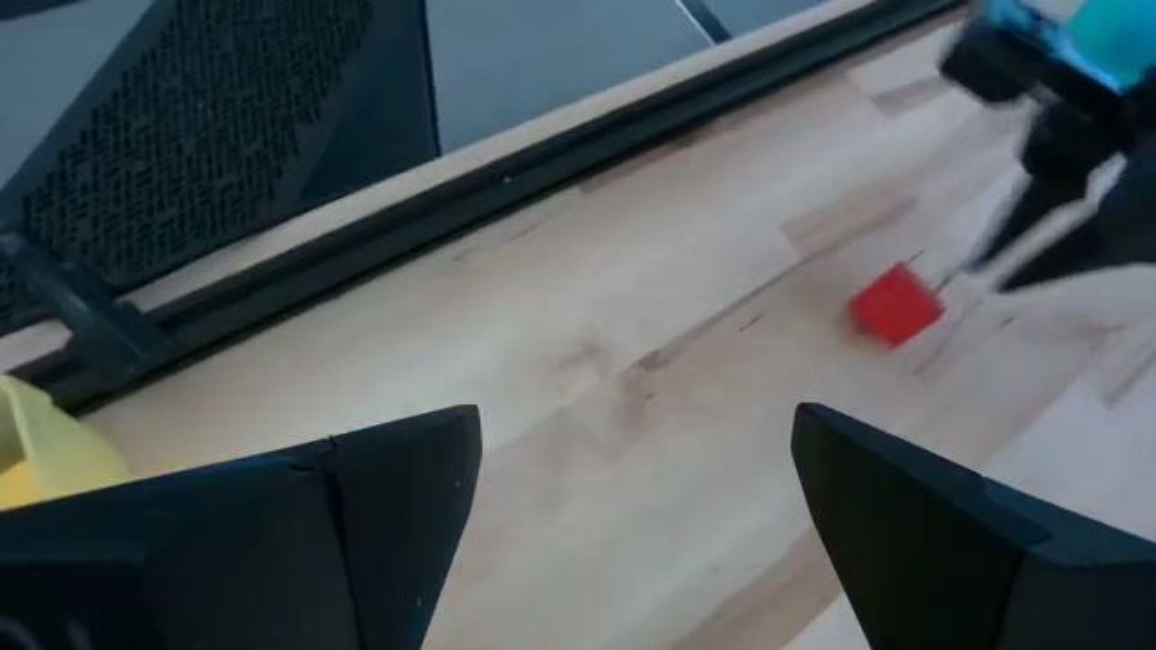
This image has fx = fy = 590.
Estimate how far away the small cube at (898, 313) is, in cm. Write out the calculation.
Actual size ≈ 3.1 cm
Opposite edges: (873, 281), (915, 333)
Apparent size = √((915 − 873)² + (333 − 281)²) = 67 px
Distance = focal length × actual size / apparent size = 590 × 3.1 / 67 = 27.3 cm
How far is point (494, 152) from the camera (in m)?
0.29
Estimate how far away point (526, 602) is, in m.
0.23
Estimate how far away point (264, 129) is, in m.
0.60
